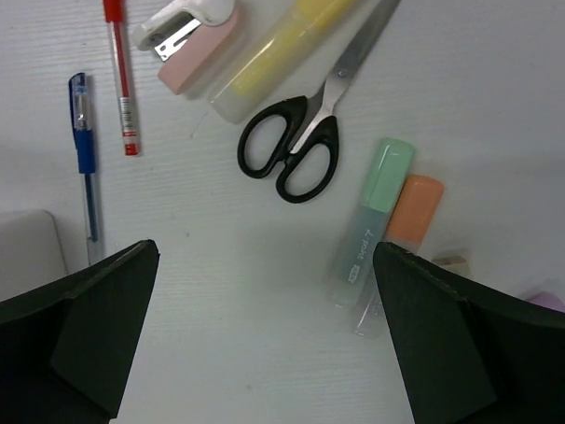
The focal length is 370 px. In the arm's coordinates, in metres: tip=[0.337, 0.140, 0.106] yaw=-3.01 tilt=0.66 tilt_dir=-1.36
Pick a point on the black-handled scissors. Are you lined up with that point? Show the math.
Black-handled scissors: pixel (309, 134)
Spot straight below the gripper: (275, 199)
Gap right in the picture: about 0.022 m
Gap up in the picture: about 0.043 m
Picture right, in the arm's axes = (cos(yaw), sin(yaw)) = (cos(-3.01), sin(-3.01)) = (-0.991, -0.131)
Picture up, in the arm's axes = (-sin(yaw), cos(yaw)) = (0.131, -0.991)
Move = gap right * picture right + gap up * picture up = 0.022 * (-0.991, -0.131) + 0.043 * (0.131, -0.991) = (-0.016, -0.045) m
New position = tip + move = (0.337, 0.140) + (-0.016, -0.045) = (0.321, 0.095) m
Distance to move = sqrt((-0.016)^2 + (-0.045)^2) = 0.048 m
Lined up (within 0.02 m)? 0.048 >= 0.02, so no
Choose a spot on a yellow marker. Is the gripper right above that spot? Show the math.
Yellow marker: pixel (290, 46)
Spot straight below the gripper: (275, 199)
Gap right in the picture: about 0.009 m
Gap up in the picture: about 0.095 m
Picture right, in the arm's axes = (cos(yaw), sin(yaw)) = (cos(-3.01), sin(-3.01)) = (-0.991, -0.131)
Picture up, in the arm's axes = (-sin(yaw), cos(yaw)) = (0.131, -0.991)
Move = gap right * picture right + gap up * picture up = 0.009 * (-0.991, -0.131) + 0.095 * (0.131, -0.991) = (0.004, -0.095) m
New position = tip + move = (0.337, 0.140) + (0.004, -0.095) = (0.341, 0.045) m
Distance to move = sqrt(0.004^2 + (-0.095)^2) = 0.095 m
Lined up (within 0.02 m)? 0.095 >= 0.02, so no
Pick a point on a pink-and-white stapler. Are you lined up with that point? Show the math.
Pink-and-white stapler: pixel (192, 33)
Spot straight below the gripper: (275, 199)
Gap right in the picture: about -0.046 m
Gap up in the picture: about 0.101 m
Picture right, in the arm's axes = (cos(yaw), sin(yaw)) = (cos(-3.01), sin(-3.01)) = (-0.991, -0.131)
Picture up, in the arm's axes = (-sin(yaw), cos(yaw)) = (0.131, -0.991)
Move = gap right * picture right + gap up * picture up = -0.046 * (-0.991, -0.131) + 0.101 * (0.131, -0.991) = (0.059, -0.094) m
New position = tip + move = (0.337, 0.140) + (0.059, -0.094) = (0.396, 0.046) m
Distance to move = sqrt(0.059^2 + (-0.094)^2) = 0.111 m
Lined up (within 0.02 m)? 0.111 >= 0.02, so no
